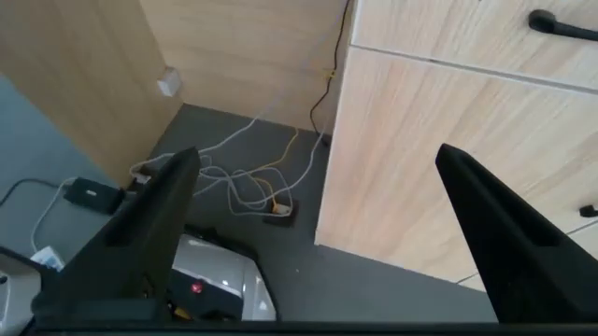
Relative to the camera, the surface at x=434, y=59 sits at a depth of 33.4 centimetres.
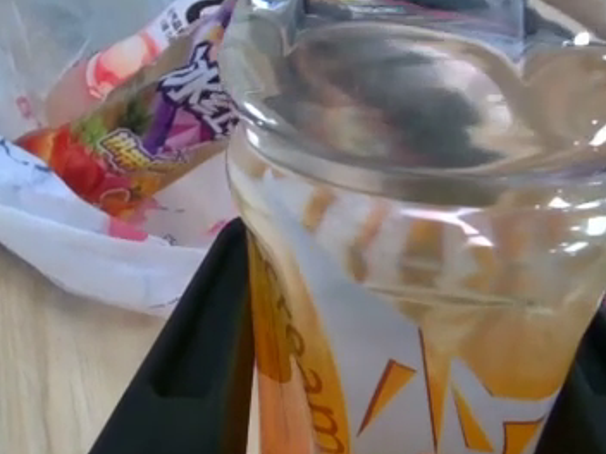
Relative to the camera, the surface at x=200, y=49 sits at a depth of 24.5 centimetres.
